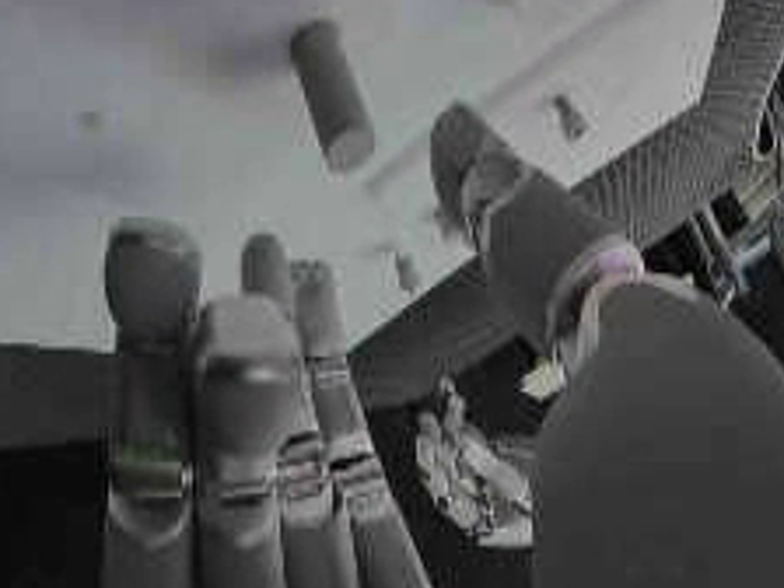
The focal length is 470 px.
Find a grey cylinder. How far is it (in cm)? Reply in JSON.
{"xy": [327, 78], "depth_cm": 12.5}
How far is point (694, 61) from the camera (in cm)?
27.9
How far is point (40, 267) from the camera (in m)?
0.146
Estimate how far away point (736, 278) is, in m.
1.170
